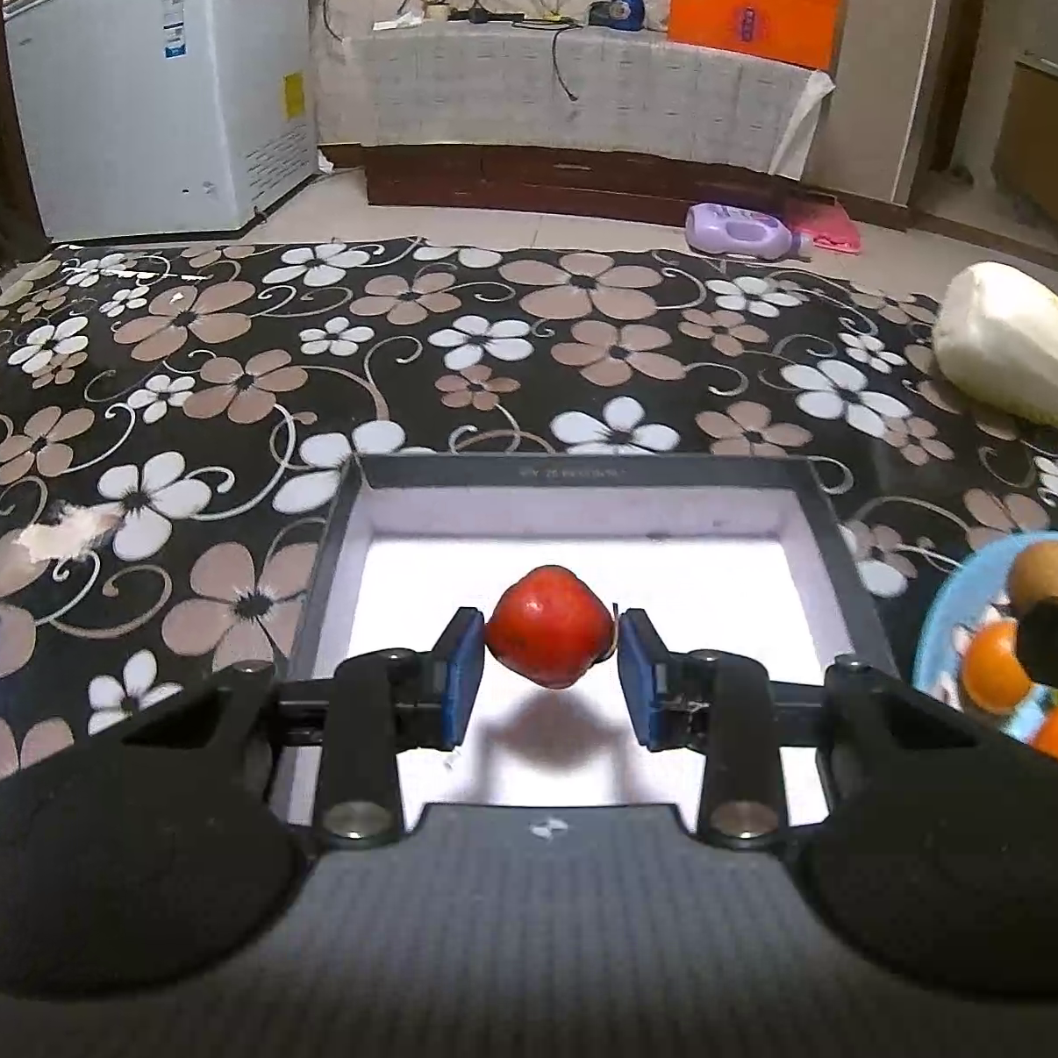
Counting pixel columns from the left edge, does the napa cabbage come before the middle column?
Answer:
No
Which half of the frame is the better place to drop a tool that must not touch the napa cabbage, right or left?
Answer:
Left
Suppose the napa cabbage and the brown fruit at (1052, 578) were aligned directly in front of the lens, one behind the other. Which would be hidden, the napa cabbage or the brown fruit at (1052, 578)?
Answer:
The napa cabbage
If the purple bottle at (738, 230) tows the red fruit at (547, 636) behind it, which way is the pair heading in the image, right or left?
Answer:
Right
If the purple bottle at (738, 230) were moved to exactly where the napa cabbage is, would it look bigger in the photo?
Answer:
Yes
